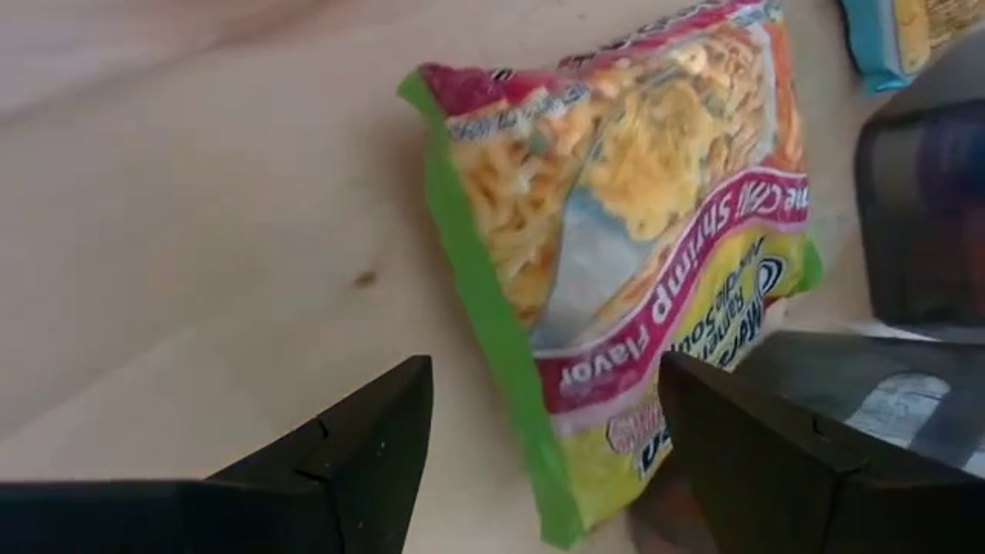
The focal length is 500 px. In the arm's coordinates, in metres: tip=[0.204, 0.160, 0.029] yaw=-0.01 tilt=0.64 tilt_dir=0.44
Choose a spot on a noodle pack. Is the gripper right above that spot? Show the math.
Noodle pack: pixel (639, 277)
Spot straight below the gripper: (542, 369)
Gap right in the picture: about 0.018 m
Gap up in the picture: about 0.020 m
Picture right, in the arm's axes = (cos(yaw), sin(yaw)) = (cos(-0.01), sin(-0.01)) = (1.000, -0.010)
Picture up, in the arm's axes = (-sin(yaw), cos(yaw)) = (0.010, 1.000)
Move = gap right * picture right + gap up * picture up = 0.018 * (1.000, -0.010) + 0.020 * (0.010, 1.000) = (0.018, 0.020) m
Target = tip + move = (0.204, 0.160) + (0.018, 0.020) = (0.222, 0.180) m
Length of the move = sqrt(0.018^2 + 0.020^2) = 0.027 m
Lined up (within 0.02 m)? 0.027 >= 0.02, so no
